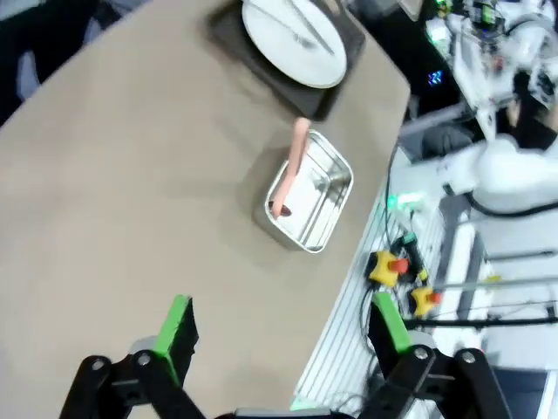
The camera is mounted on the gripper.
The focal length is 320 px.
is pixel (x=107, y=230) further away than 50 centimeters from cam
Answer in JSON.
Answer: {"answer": false}
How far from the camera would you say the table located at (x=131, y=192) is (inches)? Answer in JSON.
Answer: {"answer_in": 15.3}
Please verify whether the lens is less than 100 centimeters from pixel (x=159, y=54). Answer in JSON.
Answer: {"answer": true}
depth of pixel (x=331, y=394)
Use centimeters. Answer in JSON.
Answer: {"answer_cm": 70.5}
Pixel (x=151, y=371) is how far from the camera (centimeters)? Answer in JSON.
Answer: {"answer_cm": 8.8}
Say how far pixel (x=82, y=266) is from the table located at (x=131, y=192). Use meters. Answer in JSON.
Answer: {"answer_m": 0.117}
